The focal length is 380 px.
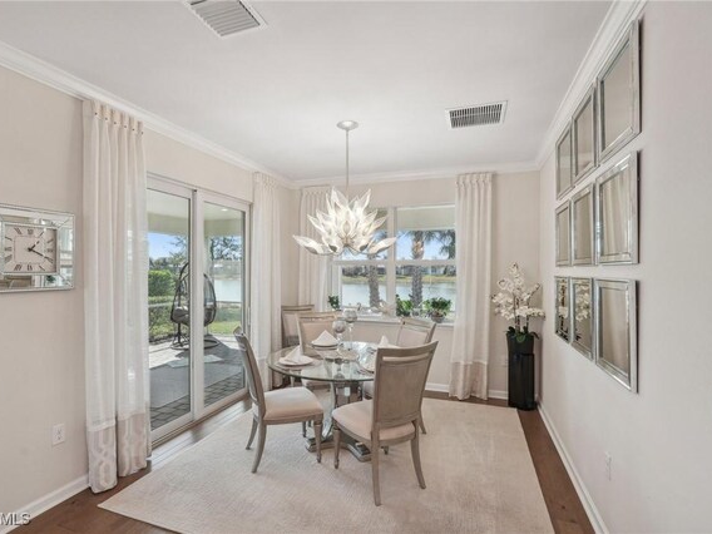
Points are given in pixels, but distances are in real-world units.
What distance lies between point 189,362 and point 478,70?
3488 millimetres

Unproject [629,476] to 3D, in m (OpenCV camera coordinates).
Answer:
(1.27, 0.97, 1.78)

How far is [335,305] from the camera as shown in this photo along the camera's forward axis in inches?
199

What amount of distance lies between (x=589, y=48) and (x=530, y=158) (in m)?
2.21

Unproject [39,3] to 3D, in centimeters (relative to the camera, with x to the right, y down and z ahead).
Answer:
(-149, -124, 171)

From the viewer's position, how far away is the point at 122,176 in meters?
2.66

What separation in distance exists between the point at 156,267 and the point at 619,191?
3.37 metres

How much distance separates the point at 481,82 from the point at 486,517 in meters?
2.73

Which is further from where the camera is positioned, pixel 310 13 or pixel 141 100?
pixel 141 100

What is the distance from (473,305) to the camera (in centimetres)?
439

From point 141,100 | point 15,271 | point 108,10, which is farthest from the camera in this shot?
point 141,100

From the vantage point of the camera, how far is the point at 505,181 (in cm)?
448

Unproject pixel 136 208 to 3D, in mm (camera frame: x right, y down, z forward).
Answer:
(-1661, -439, 2777)

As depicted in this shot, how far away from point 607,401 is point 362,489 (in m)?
1.59

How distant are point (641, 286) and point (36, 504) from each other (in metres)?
3.50

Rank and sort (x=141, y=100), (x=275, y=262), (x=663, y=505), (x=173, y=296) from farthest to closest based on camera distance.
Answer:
(x=275, y=262)
(x=173, y=296)
(x=141, y=100)
(x=663, y=505)

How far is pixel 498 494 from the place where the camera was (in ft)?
8.19

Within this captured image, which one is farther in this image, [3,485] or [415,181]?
[415,181]

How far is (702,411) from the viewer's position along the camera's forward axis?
1232 mm

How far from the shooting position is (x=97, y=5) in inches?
68.1

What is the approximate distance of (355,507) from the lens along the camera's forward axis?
7.64 feet

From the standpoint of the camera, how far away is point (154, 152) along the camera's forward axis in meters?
3.09

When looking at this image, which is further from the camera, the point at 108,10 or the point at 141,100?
the point at 141,100
